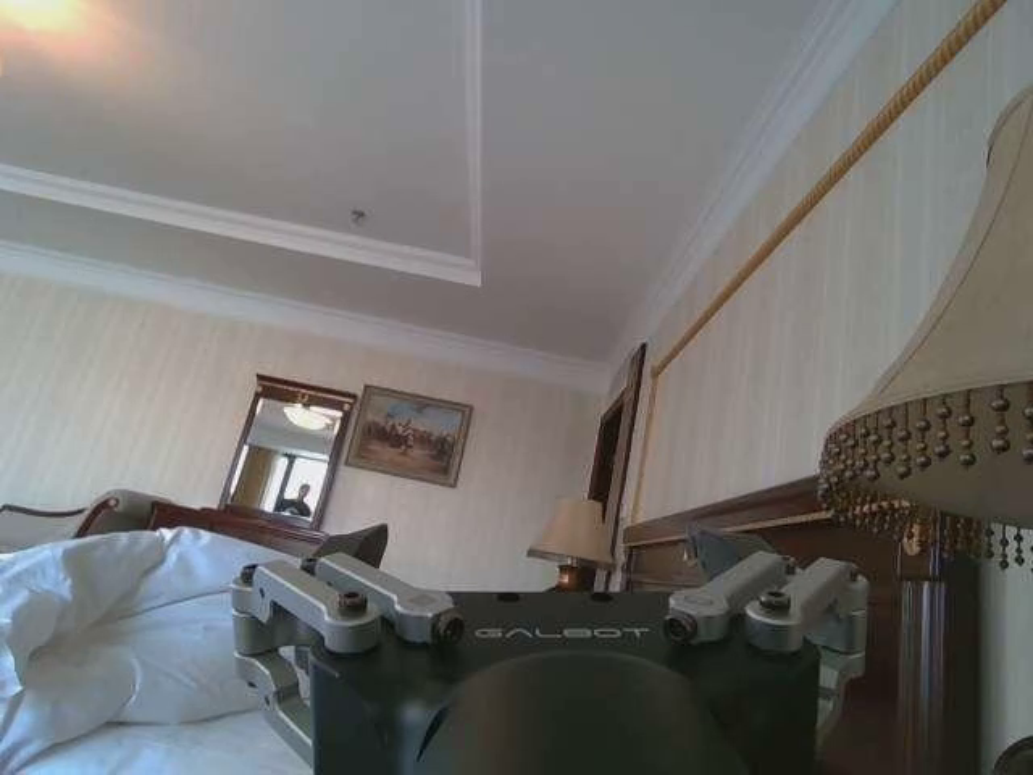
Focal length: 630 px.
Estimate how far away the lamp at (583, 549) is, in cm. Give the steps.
True size ≈ 32.7 cm
Edge pixels: (552, 519), (603, 569)
Size in the image = √((603 − 552)² + (569 − 519)²) = 71 px
Distance = focal length × true size ÷ size in the image = 630 × 32.7 ÷ 71 = 290.2 cm
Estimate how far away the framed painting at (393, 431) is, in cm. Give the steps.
True size ≈ 77.1 cm
Edge pixels: (356, 424), (463, 446)
Size in the image = √((463 − 356)² + (446 − 424)²) = 109 px
Distance = focal length × true size ÷ size in the image = 630 × 77.1 ÷ 109 = 445.6 cm
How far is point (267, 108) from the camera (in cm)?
270.8
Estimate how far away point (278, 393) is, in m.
4.432
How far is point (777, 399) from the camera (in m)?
1.553
